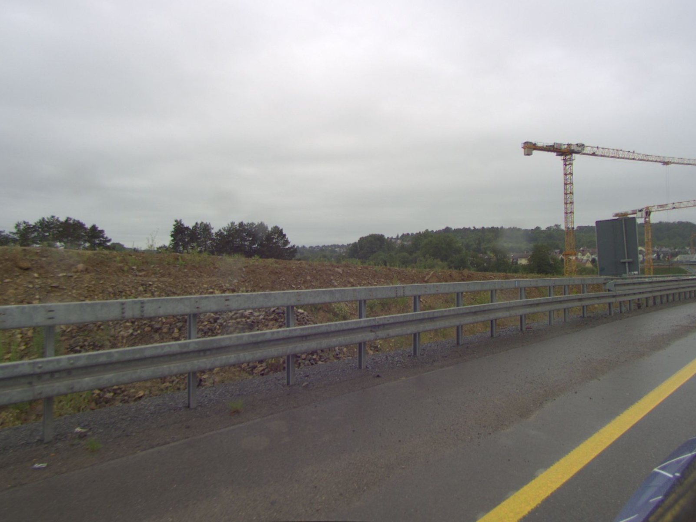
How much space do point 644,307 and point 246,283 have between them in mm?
13356

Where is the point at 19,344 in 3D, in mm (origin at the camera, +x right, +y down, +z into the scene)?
(-5967, 1455, 7486)

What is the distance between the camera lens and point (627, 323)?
1092 cm

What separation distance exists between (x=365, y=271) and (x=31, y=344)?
12.2m

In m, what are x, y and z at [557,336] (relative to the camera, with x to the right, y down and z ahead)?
(4.21, 1.45, 9.02)

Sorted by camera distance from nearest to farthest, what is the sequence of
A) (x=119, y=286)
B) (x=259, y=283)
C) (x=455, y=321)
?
(x=455, y=321)
(x=119, y=286)
(x=259, y=283)

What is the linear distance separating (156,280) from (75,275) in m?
1.90

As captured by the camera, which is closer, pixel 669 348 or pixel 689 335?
pixel 669 348

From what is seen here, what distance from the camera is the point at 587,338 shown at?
28.9 feet

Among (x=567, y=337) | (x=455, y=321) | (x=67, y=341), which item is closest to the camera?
(x=455, y=321)

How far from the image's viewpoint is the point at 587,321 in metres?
11.5

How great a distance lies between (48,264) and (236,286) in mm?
4663

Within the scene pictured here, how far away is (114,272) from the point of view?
34.3 ft

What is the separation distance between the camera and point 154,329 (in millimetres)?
8397

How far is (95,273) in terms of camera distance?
1009 cm

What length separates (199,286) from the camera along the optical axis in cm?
1165

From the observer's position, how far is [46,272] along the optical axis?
9351 millimetres

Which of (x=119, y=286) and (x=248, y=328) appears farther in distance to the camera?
(x=119, y=286)

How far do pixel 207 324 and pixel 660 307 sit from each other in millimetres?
15159

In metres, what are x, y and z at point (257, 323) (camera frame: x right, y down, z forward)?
(-1.89, 1.26, 8.88)

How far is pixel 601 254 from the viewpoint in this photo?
1654cm

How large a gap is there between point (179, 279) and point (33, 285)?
3342 mm
